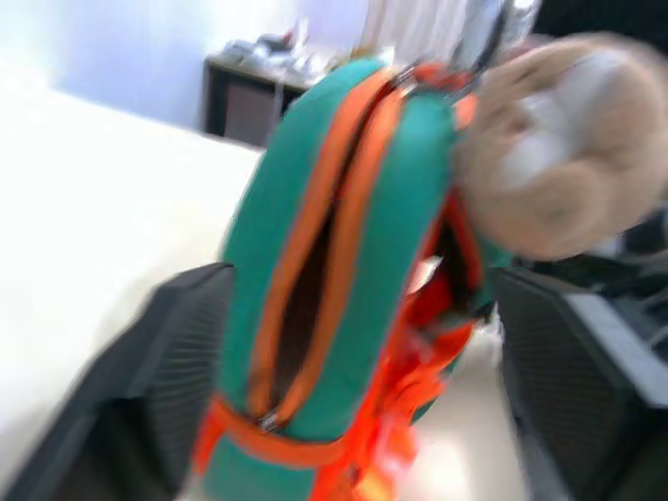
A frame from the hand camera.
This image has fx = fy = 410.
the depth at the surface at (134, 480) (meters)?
0.062
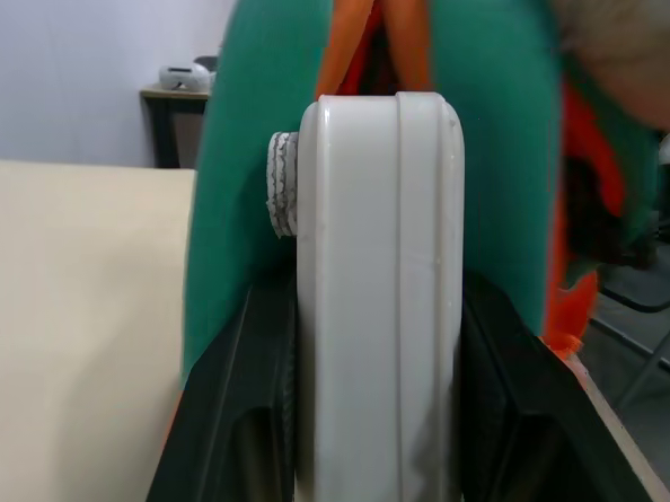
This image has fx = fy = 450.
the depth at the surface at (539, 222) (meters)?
0.081
